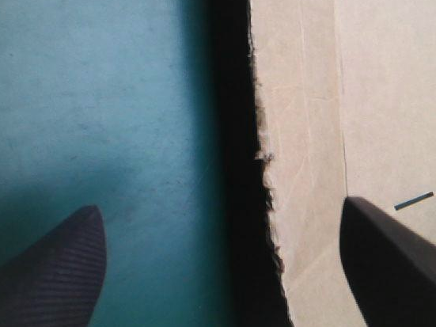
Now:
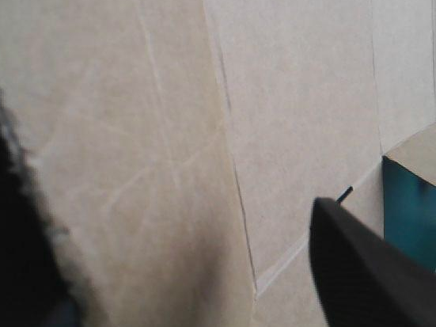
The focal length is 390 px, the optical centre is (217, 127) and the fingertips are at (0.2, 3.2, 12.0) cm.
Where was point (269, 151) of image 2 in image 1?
[367, 133]
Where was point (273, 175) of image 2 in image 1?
[369, 151]
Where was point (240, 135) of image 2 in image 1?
[348, 113]
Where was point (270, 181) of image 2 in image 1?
[366, 155]
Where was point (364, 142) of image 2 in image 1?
out of view
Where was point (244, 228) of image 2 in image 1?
[345, 177]
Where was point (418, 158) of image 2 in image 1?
out of view
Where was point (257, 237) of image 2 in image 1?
[352, 189]
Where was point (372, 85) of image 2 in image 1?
out of view
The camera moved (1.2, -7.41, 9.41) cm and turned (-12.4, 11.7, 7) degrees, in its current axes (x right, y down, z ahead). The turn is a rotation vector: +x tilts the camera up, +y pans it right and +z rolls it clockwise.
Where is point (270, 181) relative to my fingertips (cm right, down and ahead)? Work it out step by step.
In image 1: (366, 155)
Lens distortion: small
With the camera's turn undone = (366, 155) rotated by (12.4, -11.7, -7) degrees = (278, 58)
Disparity in y = 58 - 181 = -123 px
Pixels from centre = 58 - 127 = -69 px
Depth = (focal length * move down - pixels from centre * move ahead) / disparity = (390 * (-7.41) - (-69) * 9.41) / (-123) = (-2889.9 - (-649.29)) / (-123) = -2240.61 / (-123) = 18.2 cm
Right of the camera = (x - centre x) * depth / focal length = (270 - 217) * 18.2 / 390 = 2.5 cm
Down from the camera = (y - centre y) * depth / focal length = (181 - 127) * 18.2 / 390 = 2.5 cm
Offset = (right, down, depth) - fingertips = (2.5, 2.5, 18.2) - (0.2, 3.2, 12.0) = (2.3, -0.7, 6.2) cm
Would closing now pinch that exact spot? no
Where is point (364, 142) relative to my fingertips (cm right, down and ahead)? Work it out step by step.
In image 1: out of view, so can't triangulate
Depth: about 27.8 cm
Right of the camera = (x - centre x) * depth / focal length = (364 - 217) * 27.8 / 390 = 10.5 cm
Down from the camera = (y - centre y) * depth / focal length = (142 - 127) * 27.8 / 390 = 1.1 cm
Offset = (right, down, depth) - fingertips = (10.5, 1.1, 27.8) - (0.2, 3.2, 12.0) = (10.3, -2.1, 15.8) cm
Would closing now pinch that exact spot? no
